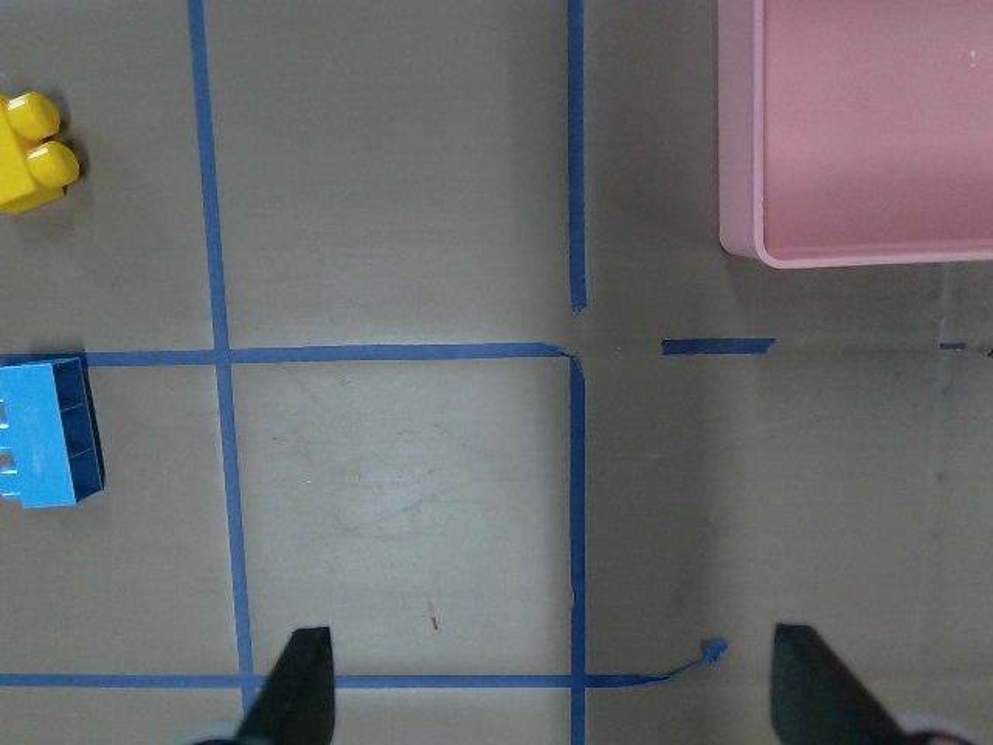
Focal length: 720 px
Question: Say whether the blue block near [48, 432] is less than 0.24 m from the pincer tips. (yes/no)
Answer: No.

